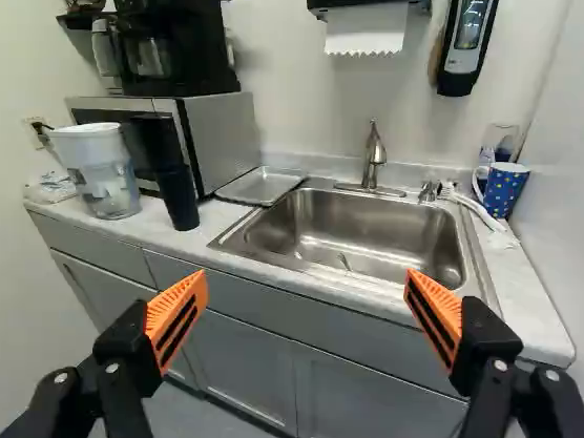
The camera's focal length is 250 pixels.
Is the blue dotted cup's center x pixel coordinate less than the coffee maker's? No
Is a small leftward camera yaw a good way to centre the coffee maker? Yes
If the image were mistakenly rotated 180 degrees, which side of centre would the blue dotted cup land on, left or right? Left
